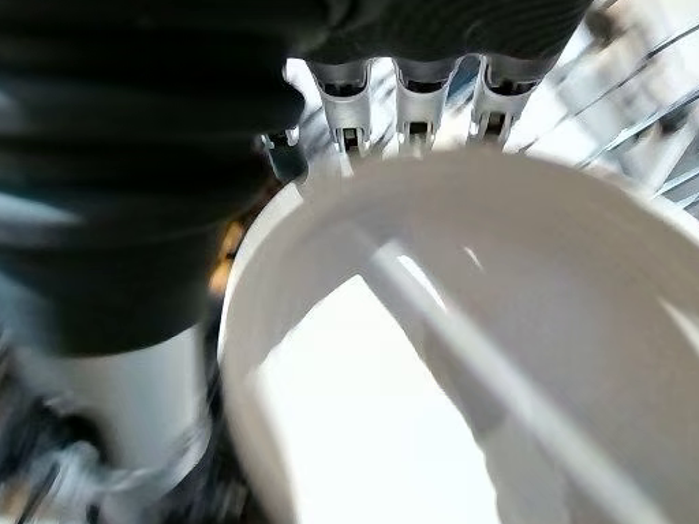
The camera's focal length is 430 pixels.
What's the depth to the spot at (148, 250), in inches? about 3 inches
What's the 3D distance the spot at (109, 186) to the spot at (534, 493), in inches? about 7 inches
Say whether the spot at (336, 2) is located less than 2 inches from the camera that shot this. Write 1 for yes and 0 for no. 0
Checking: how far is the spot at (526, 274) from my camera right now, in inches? about 7 inches
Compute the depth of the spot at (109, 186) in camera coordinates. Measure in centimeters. about 6 centimeters
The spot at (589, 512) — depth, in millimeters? about 167 millimeters
